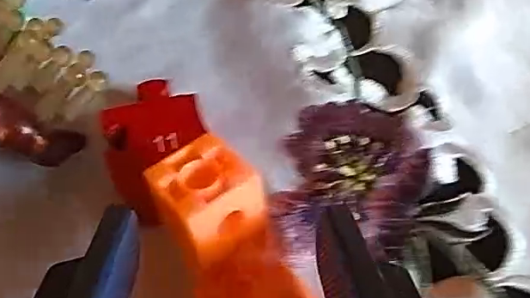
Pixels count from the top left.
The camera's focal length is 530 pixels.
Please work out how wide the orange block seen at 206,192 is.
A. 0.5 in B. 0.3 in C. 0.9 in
C
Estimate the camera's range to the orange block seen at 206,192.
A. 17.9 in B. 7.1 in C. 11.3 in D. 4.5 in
D
